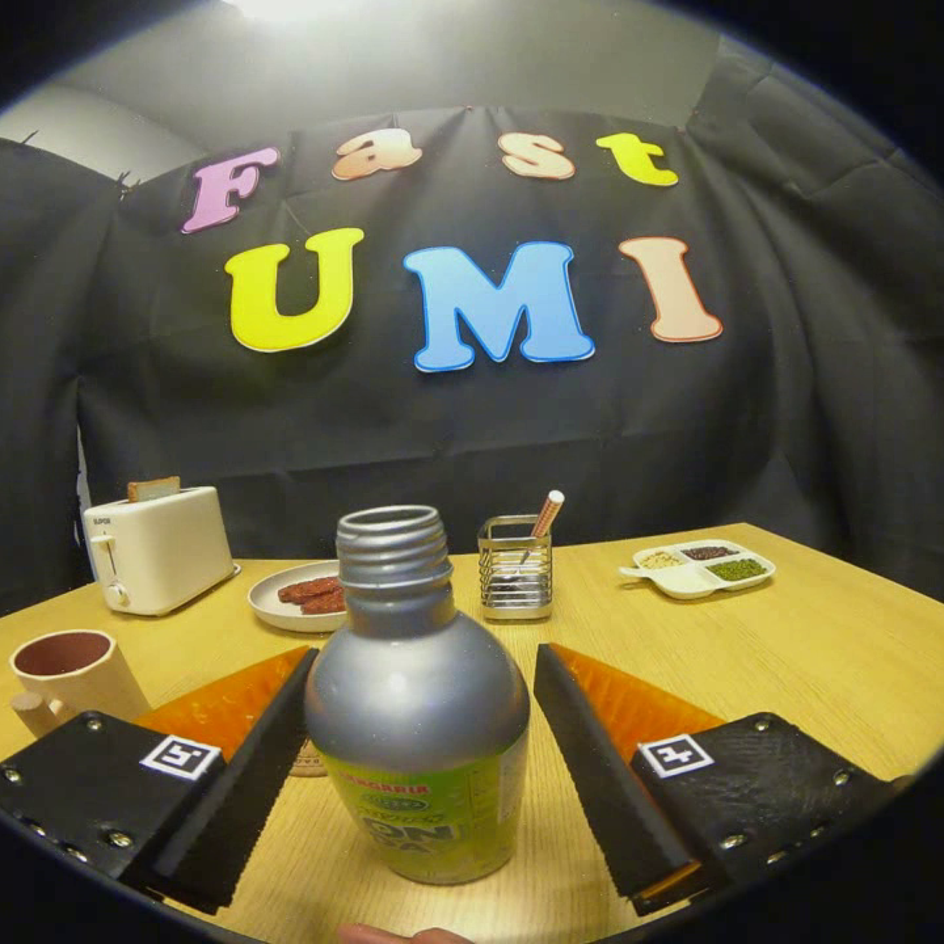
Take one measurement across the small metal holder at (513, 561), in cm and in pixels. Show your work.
Actual size ~ 7.0 cm
Edges: (479, 569), (551, 566)
Size in pixels = sqrt((551 - 479)**2 + (569 - 566)**2) = 72 px
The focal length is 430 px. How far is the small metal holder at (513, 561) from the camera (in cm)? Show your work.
Distance from the camera = focal length * actual size / size in pixels = 430 * 7.0 / 72 = 41.8 cm
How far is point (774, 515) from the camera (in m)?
0.636
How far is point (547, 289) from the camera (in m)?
0.689
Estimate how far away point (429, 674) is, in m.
0.100
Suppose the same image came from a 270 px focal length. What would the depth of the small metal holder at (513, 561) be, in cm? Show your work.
Distance from the camera = focal length * actual size / size in pixels = 270 * 7.0 / 72 = 26.2 cm
